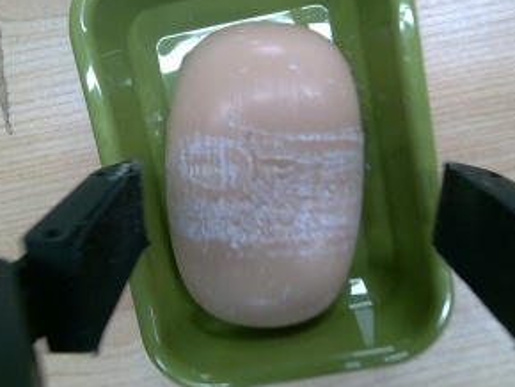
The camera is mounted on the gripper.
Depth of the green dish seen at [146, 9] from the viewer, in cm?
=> Approximately 11.7 cm
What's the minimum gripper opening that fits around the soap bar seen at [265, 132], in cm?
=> Approximately 5.4 cm
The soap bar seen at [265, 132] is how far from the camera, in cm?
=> Approximately 10.2 cm
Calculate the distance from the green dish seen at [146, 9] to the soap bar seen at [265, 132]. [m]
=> Approximately 0.055 m
